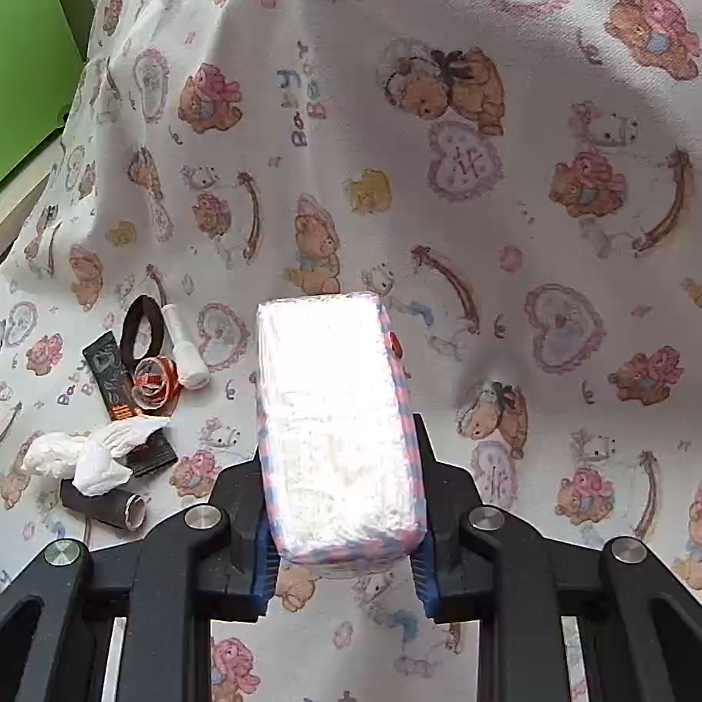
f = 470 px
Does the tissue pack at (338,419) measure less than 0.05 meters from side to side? Yes.
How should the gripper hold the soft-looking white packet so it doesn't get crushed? Gently, by its sides, with light pressure
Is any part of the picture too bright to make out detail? Yes, the top face of the white object in the gripper is washed out by bright light.
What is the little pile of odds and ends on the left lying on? A patterned cloth with teddy bears
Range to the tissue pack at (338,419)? 0.084 meters.
